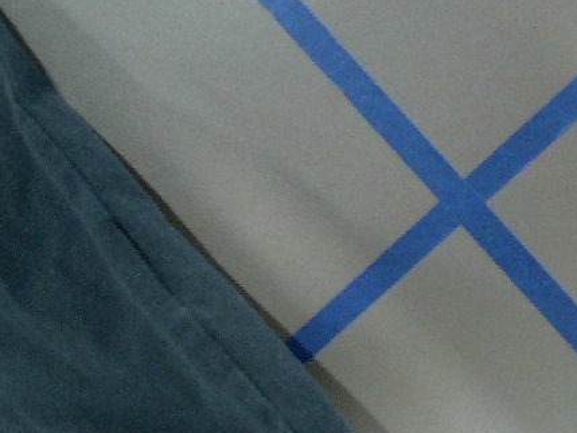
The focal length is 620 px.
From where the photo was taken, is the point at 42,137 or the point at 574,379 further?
the point at 42,137

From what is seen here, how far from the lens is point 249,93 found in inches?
8.20

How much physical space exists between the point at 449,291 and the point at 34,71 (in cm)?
15.9

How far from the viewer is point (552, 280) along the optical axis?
0.187 meters

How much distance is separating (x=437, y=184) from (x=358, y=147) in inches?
1.11

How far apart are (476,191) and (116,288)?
0.121 meters

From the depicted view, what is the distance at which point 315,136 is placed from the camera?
0.204 metres

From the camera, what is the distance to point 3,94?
223 millimetres

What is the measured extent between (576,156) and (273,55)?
101 mm

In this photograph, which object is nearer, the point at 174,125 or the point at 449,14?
the point at 449,14

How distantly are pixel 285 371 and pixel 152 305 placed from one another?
1.92 inches

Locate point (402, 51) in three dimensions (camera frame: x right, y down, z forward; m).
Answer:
(0.036, -0.052, 0.196)

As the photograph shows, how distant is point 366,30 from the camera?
0.199 meters

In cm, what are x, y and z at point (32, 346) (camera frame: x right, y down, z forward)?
(-8.7, 4.4, 21.9)

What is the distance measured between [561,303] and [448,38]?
0.294ft

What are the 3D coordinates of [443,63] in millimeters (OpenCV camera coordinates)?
(48, -48, 193)

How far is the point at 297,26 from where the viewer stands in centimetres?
20.4

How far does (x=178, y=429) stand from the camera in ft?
0.660

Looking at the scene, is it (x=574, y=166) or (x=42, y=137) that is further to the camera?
(x=42, y=137)

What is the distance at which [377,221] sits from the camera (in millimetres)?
199

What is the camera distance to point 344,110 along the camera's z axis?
0.201 m
